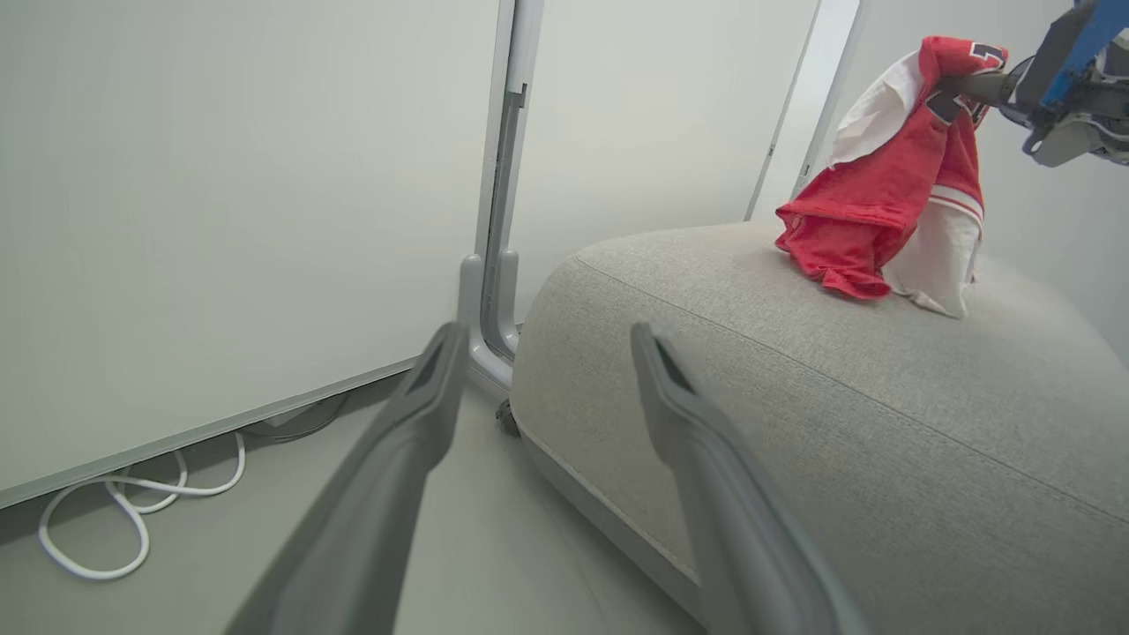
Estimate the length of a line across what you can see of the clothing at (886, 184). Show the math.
Physical span ≈ 21.1 cm
Endpoints: (865, 298), (911, 54)
Span in the image = √((911 - 865)² + (298 - 54)²) = 248 px
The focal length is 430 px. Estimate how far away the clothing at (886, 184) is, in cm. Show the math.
Depth = focal length × physical span / span in the image = 430 × 21.1 / 248 = 36.6 cm
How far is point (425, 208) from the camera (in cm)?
58.3
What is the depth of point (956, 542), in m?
0.237
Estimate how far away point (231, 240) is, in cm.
42.9
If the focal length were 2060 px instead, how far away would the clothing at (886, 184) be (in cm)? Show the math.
Depth = focal length × physical span / span in the image = 2060 × 21.1 / 248 = 175.3 cm
